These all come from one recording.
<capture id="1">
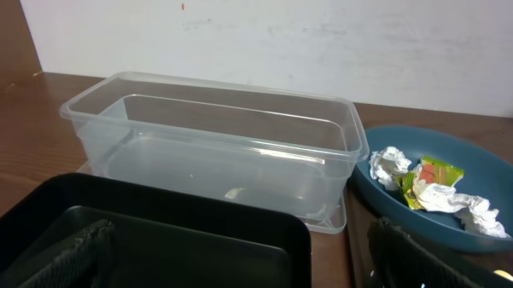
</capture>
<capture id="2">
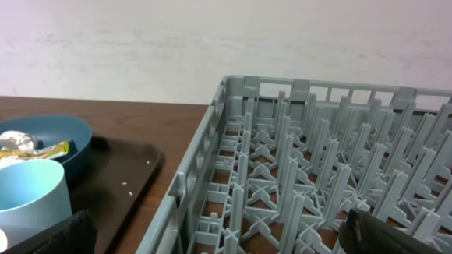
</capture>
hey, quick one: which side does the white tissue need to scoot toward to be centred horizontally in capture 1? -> Left
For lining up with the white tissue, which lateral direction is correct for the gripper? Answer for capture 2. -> Left
